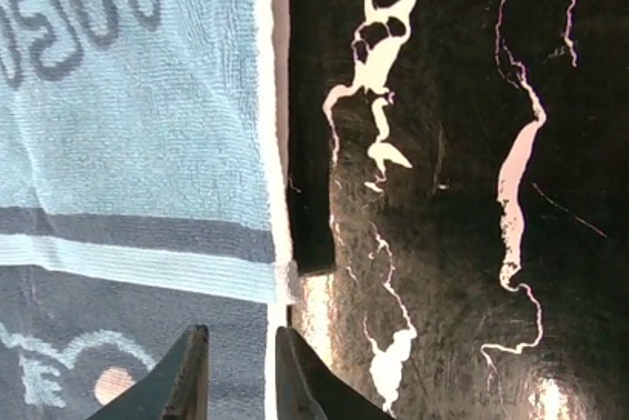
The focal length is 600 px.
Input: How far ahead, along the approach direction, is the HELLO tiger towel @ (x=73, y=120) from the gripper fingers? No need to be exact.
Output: It's 11 cm.
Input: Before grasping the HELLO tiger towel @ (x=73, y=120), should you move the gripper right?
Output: Nope
